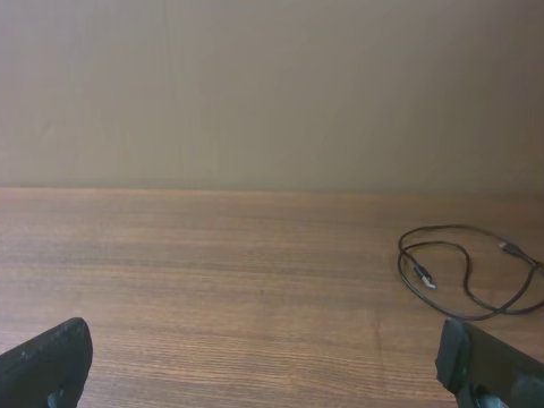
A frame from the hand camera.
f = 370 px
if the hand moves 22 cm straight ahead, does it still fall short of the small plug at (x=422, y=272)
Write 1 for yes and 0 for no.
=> 1
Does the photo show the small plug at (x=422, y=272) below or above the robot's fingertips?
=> above
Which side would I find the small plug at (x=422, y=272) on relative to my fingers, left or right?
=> right
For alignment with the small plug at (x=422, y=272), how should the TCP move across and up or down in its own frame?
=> 17.0 cm to the right, then 17.3 cm down
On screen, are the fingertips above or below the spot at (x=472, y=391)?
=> above
